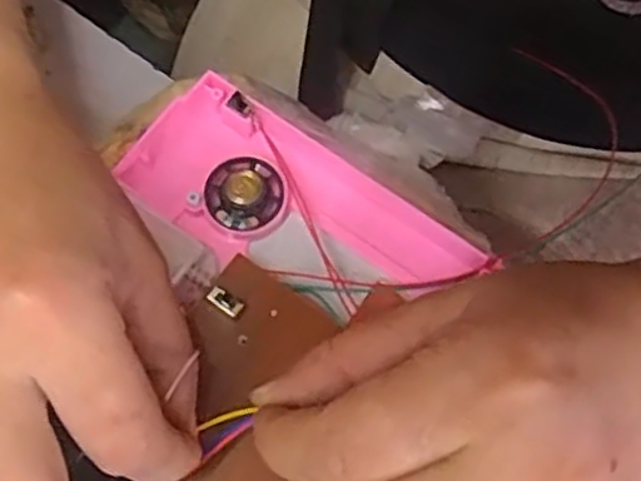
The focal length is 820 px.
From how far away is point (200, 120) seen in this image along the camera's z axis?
0.303 meters

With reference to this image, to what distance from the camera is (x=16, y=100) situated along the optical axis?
0.223 metres

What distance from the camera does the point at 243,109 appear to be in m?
0.295

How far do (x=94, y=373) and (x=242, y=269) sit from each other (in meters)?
0.094

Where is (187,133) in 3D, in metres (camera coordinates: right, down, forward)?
(-0.049, -0.040, 0.302)

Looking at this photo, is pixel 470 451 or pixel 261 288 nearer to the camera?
pixel 470 451

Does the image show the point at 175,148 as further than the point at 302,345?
Yes

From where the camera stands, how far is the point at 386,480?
0.189 m

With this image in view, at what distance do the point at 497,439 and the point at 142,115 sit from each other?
178 mm

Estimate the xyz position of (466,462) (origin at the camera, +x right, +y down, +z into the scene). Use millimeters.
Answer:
(32, 50, 185)

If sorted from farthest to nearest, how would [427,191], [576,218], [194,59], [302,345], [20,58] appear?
[194,59] > [576,218] > [427,191] > [302,345] > [20,58]

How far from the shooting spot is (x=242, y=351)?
269 mm

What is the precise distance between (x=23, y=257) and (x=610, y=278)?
15.4 cm

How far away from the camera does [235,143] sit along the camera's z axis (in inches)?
11.96

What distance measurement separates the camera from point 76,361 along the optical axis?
18.9 cm

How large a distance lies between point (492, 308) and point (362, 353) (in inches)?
1.57

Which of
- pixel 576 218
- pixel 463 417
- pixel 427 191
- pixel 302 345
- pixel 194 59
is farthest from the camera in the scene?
pixel 194 59

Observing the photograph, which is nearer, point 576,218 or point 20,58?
point 20,58

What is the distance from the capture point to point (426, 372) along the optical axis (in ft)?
0.621

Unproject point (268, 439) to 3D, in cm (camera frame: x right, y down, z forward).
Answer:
(-1.3, 5.1, 20.9)

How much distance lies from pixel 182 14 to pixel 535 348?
0.954 meters

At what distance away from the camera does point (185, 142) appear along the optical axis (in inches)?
11.87

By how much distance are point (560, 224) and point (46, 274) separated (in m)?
0.275
